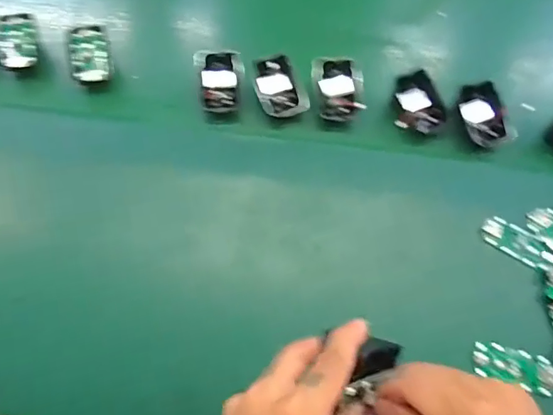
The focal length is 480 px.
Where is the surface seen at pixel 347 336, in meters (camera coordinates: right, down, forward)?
(0.042, 0.077, 0.300)

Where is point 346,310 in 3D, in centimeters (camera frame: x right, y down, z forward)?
(7.2, 10.6, 52.0)

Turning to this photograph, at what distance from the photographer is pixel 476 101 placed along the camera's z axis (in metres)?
0.529

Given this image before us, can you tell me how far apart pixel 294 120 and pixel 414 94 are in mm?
135

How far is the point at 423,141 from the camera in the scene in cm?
52.7

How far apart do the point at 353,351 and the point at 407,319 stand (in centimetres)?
22.3

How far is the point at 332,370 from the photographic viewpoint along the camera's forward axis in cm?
27.4

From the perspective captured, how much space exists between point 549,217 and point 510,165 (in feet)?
0.216

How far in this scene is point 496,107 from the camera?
522 mm

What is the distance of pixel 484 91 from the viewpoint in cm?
52.6

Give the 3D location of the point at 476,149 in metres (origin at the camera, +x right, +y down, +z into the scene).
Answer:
(0.214, -0.065, 0.526)

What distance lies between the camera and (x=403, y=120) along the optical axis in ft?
1.650

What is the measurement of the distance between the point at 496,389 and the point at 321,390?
0.293ft

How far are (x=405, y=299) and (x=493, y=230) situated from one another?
4.25 inches

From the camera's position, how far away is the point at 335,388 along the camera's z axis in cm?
26.8

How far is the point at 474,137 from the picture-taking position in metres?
0.528

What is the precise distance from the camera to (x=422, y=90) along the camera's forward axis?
1.731ft
